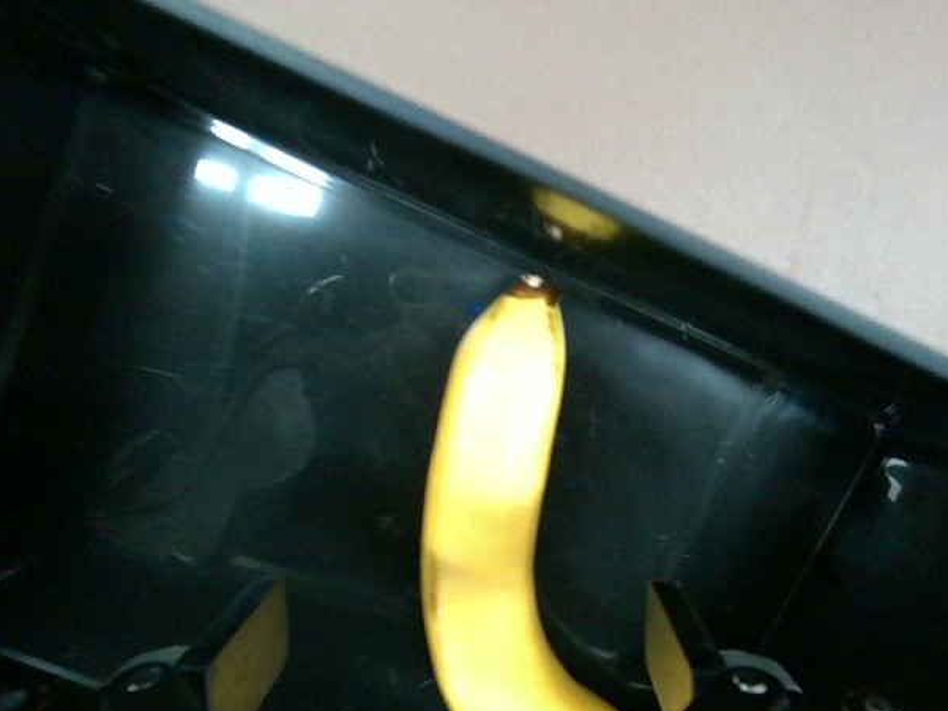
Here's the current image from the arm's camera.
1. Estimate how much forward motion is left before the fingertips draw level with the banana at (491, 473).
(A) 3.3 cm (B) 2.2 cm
B
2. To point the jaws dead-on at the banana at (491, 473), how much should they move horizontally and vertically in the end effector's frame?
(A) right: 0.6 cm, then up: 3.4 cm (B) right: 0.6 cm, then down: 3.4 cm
A
